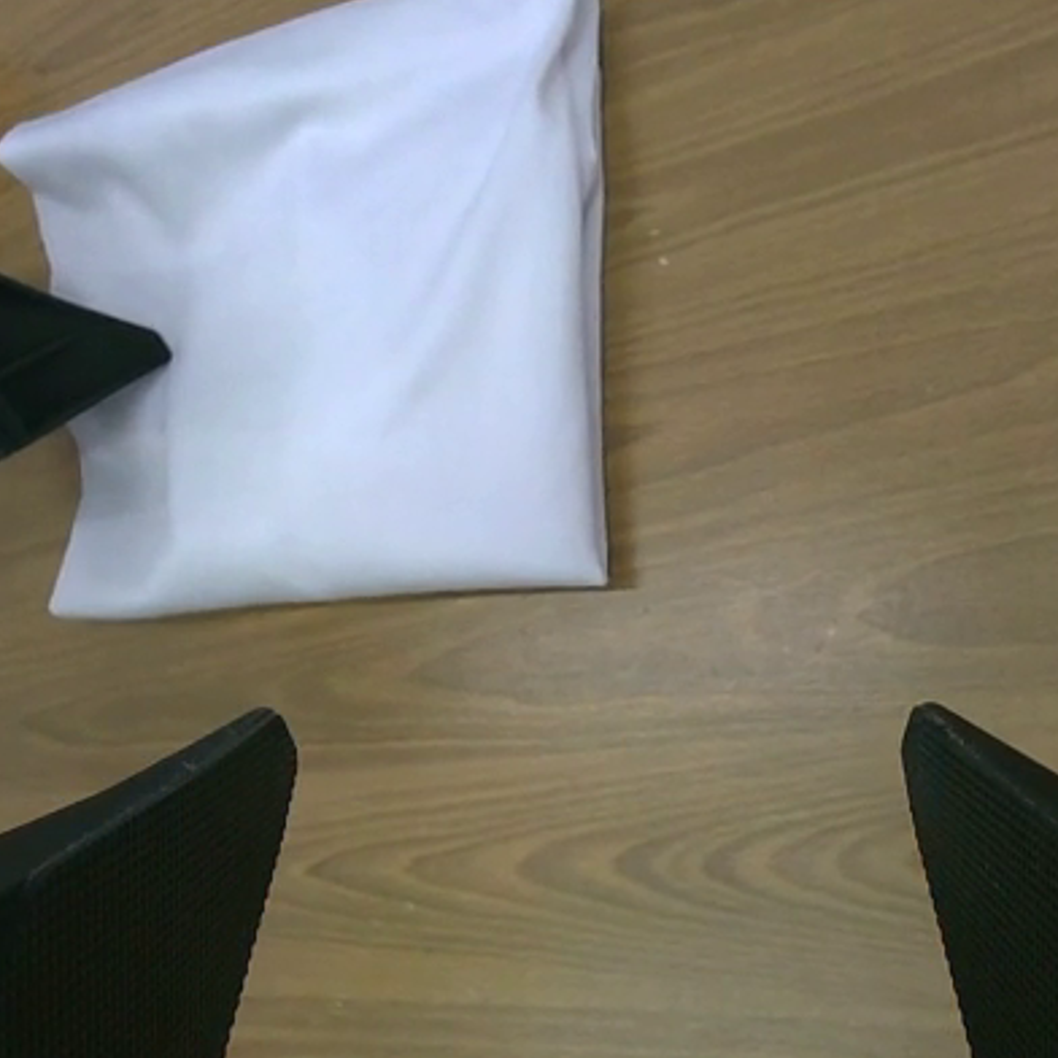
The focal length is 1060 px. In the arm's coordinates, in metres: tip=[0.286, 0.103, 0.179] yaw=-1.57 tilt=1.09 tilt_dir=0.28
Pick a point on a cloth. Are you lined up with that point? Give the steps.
Cloth: pixel (346, 201)
Where the gripper would land, going straight down: (891, 738)
Error right in the image ≈ -0.176 m
Error up in the image ≈ 0.190 m
Image right, in the arm's axes = (cos(yaw), sin(yaw)) = (cos(-1.57), sin(-1.57)) = (0.001, -1.000)
Image up, in the arm's axes = (-sin(yaw), cos(yaw)) = (1.000, 0.001)
Move = error right · image right + error up · image up = -0.176 · (0.001, -1.000) + 0.190 · (1.000, 0.001) = (0.190, 0.176) m
Target = tip + move = (0.286, 0.103) + (0.190, 0.176) = (0.476, 0.279) m
Distance to move = √(0.190² + 0.176²) = 0.259 m
Lined up (within 0.02 m)? 0.259 ≥ 0.02, so no
